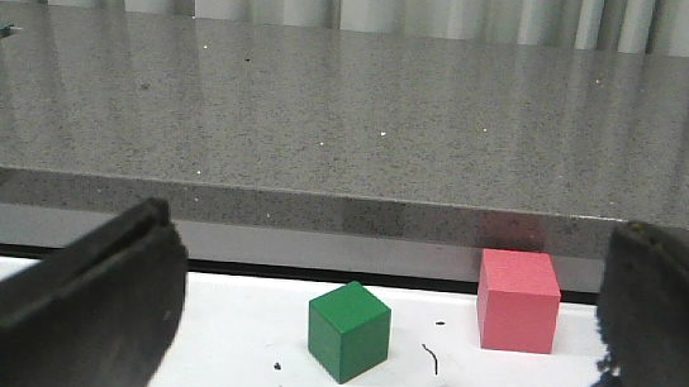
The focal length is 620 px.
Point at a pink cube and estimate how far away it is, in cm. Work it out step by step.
Location: (519, 291)
Opposite edges: (514, 349), (522, 252)
Apparent span = sqrt((522 - 514)^2 + (349 - 252)^2) = 97 px
Real span ≈ 8.1 cm
Distance = focal length * real span / apparent span = 620 * 8.1 / 97 = 51.8 cm
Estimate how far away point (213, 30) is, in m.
1.106
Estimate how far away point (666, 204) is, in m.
0.598
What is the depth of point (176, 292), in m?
0.094
